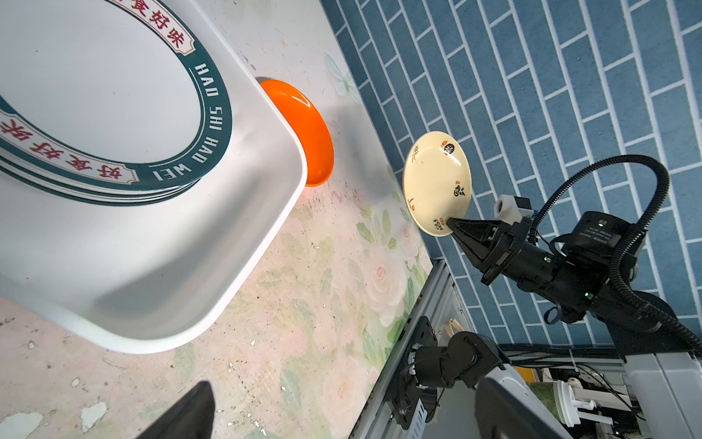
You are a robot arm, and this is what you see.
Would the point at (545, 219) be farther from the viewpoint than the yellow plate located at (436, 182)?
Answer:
yes
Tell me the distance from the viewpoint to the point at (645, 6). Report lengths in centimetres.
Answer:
It's roughly 43.4 centimetres from the lens.
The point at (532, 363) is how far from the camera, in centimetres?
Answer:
It's roughly 68.8 centimetres from the lens.
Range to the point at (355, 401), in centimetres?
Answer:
It's about 36.7 centimetres away.
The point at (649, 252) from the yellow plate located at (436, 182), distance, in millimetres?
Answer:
Roughly 447 millimetres.
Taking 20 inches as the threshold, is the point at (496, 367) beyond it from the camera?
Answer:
no
